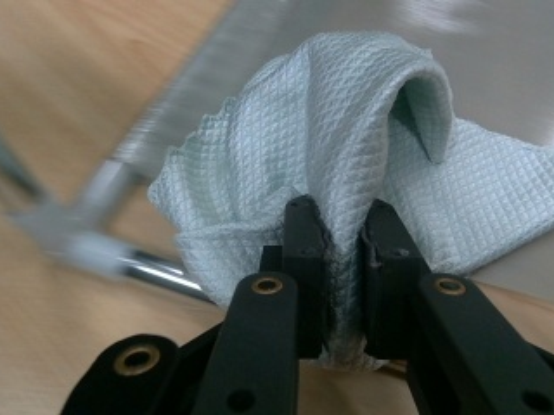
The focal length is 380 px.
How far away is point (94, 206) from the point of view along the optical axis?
0.129m

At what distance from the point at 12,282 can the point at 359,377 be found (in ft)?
0.335

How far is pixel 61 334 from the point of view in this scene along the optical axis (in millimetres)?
107

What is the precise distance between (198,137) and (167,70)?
0.068 metres

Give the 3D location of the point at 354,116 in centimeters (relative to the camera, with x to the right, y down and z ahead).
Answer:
(1.8, -2.1, 8.6)

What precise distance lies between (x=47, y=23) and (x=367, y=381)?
208mm

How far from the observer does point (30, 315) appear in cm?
11.0

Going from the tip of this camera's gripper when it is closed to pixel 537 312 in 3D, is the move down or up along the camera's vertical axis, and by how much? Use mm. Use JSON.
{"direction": "down", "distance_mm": 24}

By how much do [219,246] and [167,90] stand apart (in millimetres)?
90

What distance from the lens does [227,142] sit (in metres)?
0.113

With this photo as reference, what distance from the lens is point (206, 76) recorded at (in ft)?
0.536

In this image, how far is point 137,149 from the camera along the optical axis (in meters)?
0.142

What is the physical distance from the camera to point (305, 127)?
0.100m

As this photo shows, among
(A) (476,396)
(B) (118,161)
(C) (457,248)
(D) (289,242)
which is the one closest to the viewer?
(A) (476,396)

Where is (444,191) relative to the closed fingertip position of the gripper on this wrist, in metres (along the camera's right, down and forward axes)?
(0.034, -0.011, 0.000)

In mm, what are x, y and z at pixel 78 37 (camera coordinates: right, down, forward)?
(-91, -79, 180)

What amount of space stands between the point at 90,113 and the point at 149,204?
0.212 feet

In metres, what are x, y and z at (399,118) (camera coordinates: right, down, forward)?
(0.038, -0.028, 0.115)

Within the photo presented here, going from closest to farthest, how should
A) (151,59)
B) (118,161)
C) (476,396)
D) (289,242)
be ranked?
(476,396) → (289,242) → (118,161) → (151,59)

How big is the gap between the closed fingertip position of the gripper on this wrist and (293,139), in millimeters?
29

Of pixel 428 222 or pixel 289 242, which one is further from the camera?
pixel 428 222

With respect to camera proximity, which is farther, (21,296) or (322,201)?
(21,296)

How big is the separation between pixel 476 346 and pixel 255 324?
34 mm

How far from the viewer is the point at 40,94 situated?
0.524ft

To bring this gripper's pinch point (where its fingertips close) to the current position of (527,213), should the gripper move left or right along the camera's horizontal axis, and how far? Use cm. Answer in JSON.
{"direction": "right", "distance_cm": 5.3}

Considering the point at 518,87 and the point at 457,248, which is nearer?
the point at 457,248

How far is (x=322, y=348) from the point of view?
0.085 meters
